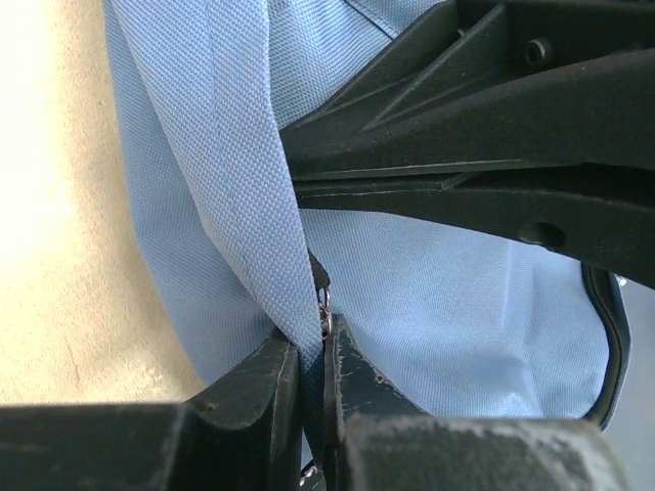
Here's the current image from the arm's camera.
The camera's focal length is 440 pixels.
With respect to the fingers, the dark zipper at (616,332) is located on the right.
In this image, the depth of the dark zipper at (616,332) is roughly 0.28 meters.
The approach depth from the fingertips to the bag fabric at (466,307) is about 0.05 meters.
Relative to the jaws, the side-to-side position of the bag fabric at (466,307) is 0.07 meters to the right.
